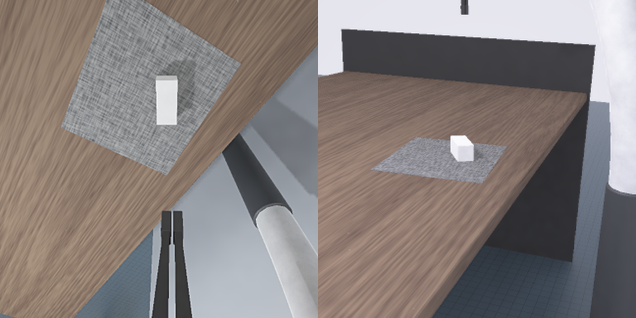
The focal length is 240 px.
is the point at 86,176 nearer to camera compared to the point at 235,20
no
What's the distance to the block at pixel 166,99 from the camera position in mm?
380
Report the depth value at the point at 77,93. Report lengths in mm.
413
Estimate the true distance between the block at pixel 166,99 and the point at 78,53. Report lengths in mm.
159
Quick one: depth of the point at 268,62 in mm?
382
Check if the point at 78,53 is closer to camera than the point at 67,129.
yes
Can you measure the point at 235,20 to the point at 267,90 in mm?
129
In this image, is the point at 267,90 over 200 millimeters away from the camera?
yes
